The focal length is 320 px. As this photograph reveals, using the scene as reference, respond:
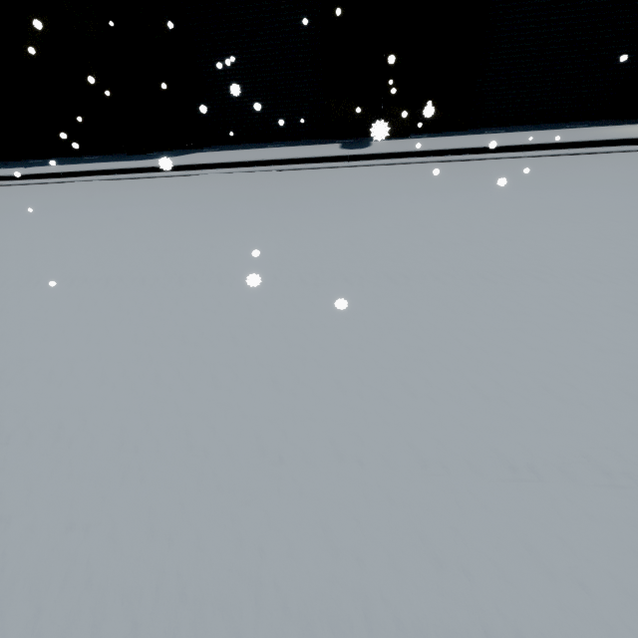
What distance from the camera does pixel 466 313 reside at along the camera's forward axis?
384cm

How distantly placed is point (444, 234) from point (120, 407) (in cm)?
533

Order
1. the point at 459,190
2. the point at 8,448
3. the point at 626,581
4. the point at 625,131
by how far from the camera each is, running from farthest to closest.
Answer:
the point at 625,131
the point at 459,190
the point at 8,448
the point at 626,581

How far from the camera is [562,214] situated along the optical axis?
19.1 feet

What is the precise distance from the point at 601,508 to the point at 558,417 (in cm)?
72

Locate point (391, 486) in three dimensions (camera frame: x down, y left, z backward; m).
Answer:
(1.23, -0.53, -2.34)

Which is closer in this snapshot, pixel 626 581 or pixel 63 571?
pixel 626 581

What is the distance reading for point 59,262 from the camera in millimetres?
5863

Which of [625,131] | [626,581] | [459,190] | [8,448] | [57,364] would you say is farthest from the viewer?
[625,131]

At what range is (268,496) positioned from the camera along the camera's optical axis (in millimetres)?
2357

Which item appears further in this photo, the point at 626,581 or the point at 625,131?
the point at 625,131

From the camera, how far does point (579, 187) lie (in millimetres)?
6852

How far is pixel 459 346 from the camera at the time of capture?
3.41m

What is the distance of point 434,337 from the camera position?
3.55 m

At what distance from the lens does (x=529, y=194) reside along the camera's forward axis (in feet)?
22.1

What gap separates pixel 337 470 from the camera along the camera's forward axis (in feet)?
8.10

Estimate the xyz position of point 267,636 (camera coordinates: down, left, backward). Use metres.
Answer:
(1.76, 0.29, -1.77)

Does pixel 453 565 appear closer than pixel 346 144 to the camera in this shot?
Yes

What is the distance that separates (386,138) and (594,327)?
10.3 m

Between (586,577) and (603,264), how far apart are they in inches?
164

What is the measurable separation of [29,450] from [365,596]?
303cm

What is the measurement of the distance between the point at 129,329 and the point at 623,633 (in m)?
4.94

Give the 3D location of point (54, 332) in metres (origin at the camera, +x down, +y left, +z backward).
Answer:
(0.18, 3.46, -4.18)
